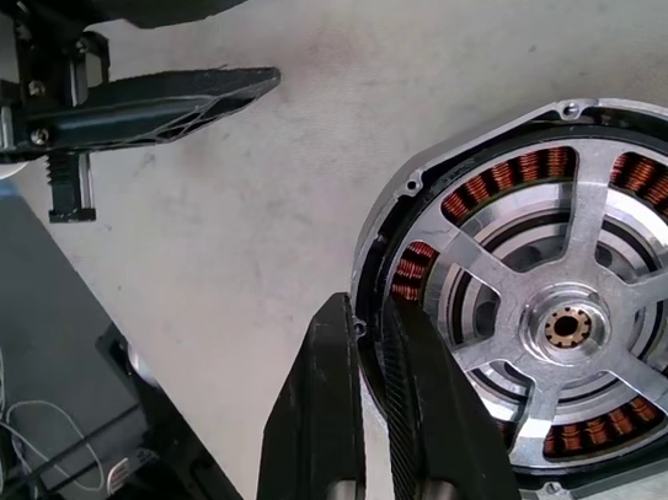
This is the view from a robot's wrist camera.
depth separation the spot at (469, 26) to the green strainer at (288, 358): Not visible.
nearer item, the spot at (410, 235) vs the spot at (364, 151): The spot at (410, 235).
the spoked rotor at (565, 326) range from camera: 9.6 cm.
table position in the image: (313, 138)
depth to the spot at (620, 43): 12.9 cm.
